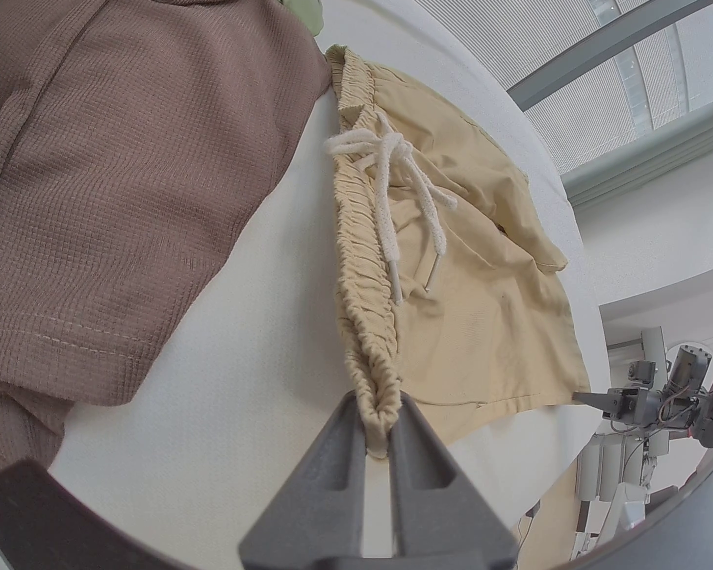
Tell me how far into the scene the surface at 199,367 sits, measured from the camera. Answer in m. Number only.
0.104
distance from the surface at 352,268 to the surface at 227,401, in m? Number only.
0.085
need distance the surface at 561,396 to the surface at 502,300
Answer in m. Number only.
0.178
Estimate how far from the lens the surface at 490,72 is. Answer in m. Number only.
0.956
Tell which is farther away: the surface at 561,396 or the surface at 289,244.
surface at 561,396
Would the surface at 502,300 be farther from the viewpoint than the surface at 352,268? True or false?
true
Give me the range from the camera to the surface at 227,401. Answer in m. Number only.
0.107
